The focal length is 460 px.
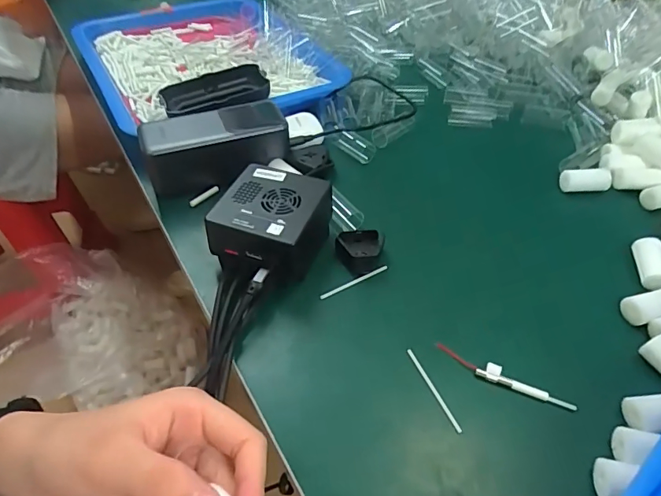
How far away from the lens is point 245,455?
215 millimetres

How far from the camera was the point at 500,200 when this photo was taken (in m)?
0.452

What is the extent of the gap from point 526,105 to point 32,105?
0.829m

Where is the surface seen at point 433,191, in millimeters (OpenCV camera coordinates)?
(107, -58, 472)

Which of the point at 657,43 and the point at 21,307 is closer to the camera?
the point at 657,43

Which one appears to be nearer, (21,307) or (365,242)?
(365,242)

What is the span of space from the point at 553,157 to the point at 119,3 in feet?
2.792

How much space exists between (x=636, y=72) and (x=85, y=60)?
0.643m

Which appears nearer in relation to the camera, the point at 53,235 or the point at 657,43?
the point at 657,43

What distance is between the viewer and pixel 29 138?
827 millimetres

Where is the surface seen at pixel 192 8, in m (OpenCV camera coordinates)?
(-0.219, -0.381, 0.724)

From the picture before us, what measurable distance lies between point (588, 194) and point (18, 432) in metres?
0.470

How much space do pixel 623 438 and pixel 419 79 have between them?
483 millimetres

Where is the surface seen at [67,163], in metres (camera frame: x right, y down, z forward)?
(-0.513, -0.165, 0.887)

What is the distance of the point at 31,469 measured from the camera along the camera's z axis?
0.674 feet

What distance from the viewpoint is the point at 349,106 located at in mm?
544

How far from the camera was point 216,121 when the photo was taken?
41.4 centimetres

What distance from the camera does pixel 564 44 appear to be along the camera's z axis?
1.791 ft

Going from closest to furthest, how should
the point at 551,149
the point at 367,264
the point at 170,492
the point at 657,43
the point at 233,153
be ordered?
1. the point at 170,492
2. the point at 367,264
3. the point at 233,153
4. the point at 551,149
5. the point at 657,43

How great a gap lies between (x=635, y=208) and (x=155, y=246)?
126.9cm

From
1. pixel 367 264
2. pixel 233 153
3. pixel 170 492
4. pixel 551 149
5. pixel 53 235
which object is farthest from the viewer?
pixel 53 235

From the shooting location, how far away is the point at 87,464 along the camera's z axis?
0.188 meters

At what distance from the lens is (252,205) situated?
34.2cm
